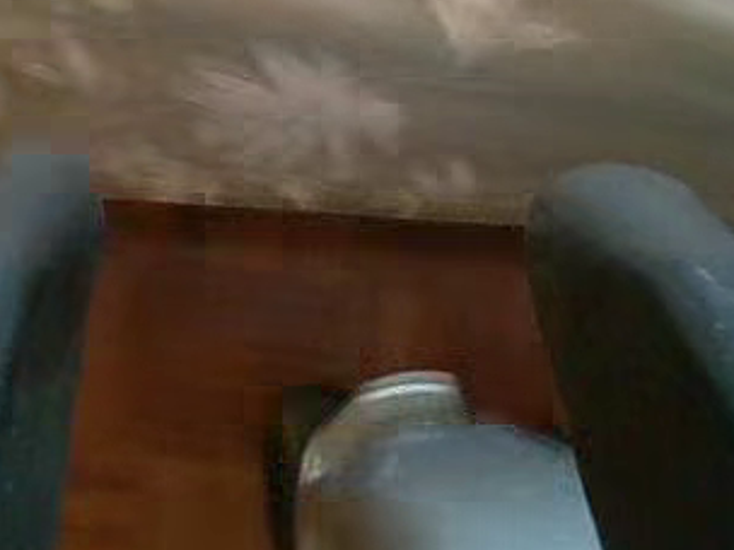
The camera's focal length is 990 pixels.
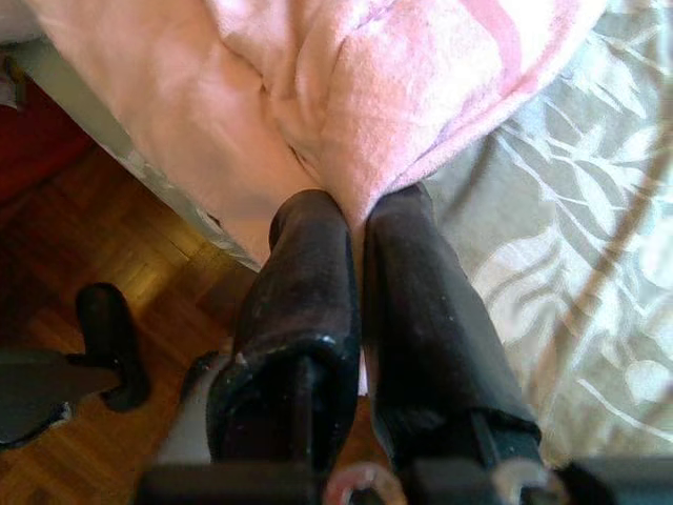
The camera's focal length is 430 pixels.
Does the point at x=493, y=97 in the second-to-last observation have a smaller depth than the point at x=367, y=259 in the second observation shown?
Nope
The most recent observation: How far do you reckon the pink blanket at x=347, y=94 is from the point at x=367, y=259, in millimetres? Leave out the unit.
33
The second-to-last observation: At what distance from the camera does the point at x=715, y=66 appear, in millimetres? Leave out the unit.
303
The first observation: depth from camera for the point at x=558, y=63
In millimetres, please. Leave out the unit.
301
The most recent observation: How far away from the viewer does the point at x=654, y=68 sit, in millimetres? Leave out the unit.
247
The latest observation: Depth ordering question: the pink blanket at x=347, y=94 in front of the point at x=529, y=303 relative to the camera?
Yep
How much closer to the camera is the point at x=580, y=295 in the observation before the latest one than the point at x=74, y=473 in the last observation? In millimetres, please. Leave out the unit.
573
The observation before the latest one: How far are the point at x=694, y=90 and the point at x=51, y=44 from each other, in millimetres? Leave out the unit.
201
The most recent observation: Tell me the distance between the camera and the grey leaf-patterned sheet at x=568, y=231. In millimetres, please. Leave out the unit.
248
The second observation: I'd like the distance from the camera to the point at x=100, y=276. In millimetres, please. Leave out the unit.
675
